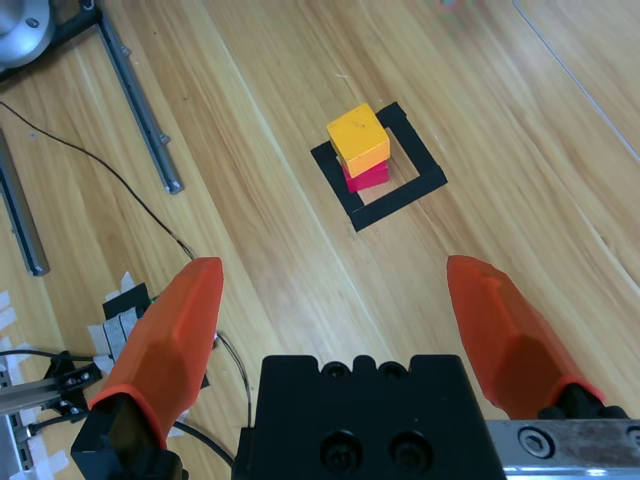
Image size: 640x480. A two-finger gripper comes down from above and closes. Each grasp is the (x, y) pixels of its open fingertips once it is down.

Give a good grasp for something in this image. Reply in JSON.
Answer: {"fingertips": [[326, 161], [395, 134]]}

